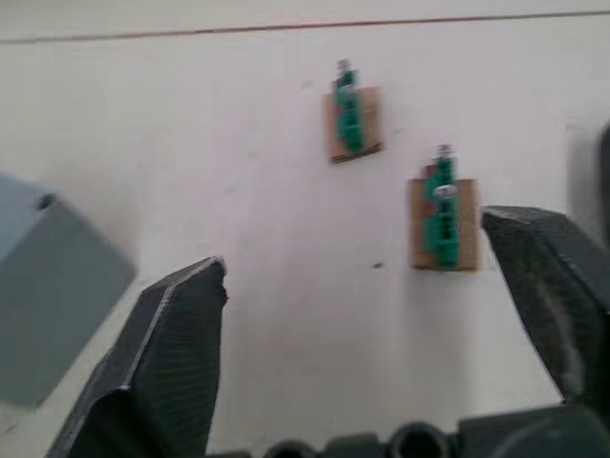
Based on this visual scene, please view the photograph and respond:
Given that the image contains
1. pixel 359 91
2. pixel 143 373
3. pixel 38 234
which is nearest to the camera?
pixel 143 373

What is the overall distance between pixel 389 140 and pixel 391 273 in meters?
0.068

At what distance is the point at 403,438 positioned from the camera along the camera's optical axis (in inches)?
2.38

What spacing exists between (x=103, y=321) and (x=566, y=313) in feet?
0.563

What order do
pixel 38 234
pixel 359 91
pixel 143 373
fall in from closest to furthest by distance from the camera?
pixel 143 373 < pixel 38 234 < pixel 359 91

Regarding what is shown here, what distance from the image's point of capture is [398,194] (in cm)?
18.5

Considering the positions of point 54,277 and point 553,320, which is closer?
point 553,320

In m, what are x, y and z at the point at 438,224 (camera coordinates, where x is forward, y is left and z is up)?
(0.163, -0.051, 0.002)

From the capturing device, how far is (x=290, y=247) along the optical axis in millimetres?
176

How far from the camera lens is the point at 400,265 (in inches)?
6.58

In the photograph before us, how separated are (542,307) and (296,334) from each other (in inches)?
3.70

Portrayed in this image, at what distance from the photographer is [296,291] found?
16.4 cm

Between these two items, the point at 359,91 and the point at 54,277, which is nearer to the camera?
the point at 54,277

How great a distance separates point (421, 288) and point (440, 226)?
0.025 metres

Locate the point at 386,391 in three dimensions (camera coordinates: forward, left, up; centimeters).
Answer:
(14.1, -2.7, -5.3)

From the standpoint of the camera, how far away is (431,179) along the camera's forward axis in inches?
6.95

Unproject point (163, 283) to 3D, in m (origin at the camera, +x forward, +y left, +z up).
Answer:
(0.087, 0.028, -0.011)

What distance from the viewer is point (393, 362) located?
146 millimetres

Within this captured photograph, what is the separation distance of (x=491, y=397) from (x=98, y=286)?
150mm

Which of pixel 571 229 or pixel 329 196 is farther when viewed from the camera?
pixel 329 196

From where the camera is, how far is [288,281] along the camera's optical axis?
0.167m

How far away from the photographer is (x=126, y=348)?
0.068m

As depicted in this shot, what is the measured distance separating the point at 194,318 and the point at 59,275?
97 mm
